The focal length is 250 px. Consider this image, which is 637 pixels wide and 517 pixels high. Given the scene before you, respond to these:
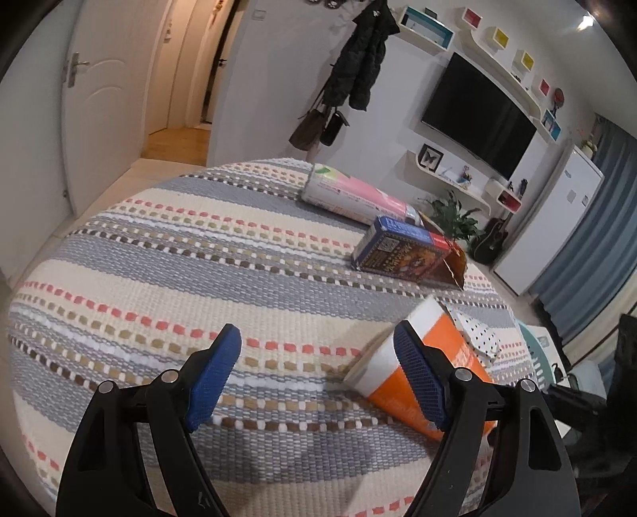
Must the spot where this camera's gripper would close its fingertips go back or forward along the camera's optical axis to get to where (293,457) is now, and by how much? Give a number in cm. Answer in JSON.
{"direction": "back", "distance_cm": 2.0}

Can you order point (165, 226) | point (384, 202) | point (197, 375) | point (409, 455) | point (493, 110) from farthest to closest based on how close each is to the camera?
point (493, 110) → point (384, 202) → point (165, 226) → point (409, 455) → point (197, 375)

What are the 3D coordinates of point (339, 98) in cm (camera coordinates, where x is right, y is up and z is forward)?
(10.2, 79.6, 98.4)

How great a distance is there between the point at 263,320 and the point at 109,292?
0.405 feet

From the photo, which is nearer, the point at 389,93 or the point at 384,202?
the point at 384,202

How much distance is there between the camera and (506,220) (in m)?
1.928

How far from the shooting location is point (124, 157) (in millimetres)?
1346

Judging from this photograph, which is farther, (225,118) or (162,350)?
(225,118)

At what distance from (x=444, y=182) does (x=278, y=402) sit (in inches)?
81.00

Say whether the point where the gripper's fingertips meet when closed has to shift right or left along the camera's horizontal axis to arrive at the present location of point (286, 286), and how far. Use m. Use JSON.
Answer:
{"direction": "left", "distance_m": 0.026}

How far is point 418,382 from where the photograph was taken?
8.4 cm

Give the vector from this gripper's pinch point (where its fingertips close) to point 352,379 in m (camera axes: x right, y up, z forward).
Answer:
(0.022, -0.040, 0.014)

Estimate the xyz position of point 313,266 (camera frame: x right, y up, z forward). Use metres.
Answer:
(-0.004, -0.003, 0.228)

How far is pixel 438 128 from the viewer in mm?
1387

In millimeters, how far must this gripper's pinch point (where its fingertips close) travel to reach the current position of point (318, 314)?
62

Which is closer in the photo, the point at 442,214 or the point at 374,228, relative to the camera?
the point at 374,228

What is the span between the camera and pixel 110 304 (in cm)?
12.7

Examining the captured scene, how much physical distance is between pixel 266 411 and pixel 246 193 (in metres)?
0.234

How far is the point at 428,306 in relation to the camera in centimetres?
16.6

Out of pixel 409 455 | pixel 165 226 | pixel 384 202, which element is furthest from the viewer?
pixel 384 202

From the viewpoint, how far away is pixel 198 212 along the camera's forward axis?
0.731 ft

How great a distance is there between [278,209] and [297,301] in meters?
0.123

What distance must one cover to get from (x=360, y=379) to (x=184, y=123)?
10.785 ft

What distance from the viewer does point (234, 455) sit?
100mm

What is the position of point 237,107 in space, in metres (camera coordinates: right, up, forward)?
(-0.529, 1.025, 1.311)

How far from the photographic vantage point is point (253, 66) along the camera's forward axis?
1125 mm

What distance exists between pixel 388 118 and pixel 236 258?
164.5 cm
